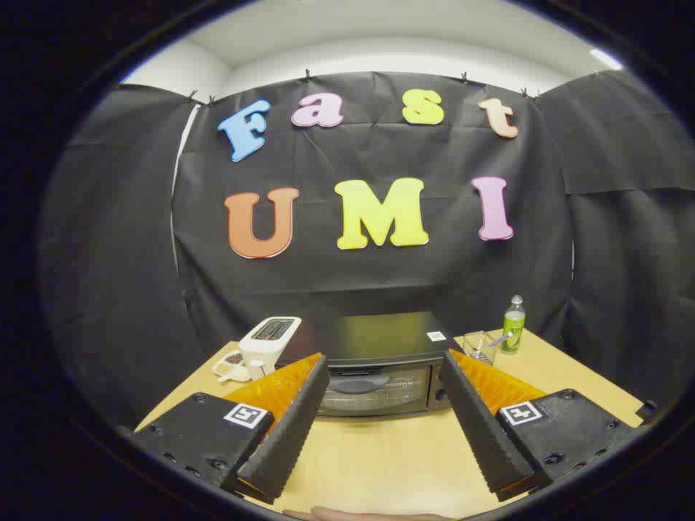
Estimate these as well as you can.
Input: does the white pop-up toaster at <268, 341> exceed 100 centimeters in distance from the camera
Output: no
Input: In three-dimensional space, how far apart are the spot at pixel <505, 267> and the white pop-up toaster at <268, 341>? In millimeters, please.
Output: 911 millimeters
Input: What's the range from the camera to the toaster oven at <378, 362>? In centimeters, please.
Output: 34.6 centimeters
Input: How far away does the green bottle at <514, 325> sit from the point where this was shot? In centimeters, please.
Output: 49.1 centimeters
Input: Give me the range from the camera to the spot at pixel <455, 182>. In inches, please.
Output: 32.1 inches
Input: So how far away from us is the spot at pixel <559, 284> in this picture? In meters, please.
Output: 0.734 meters
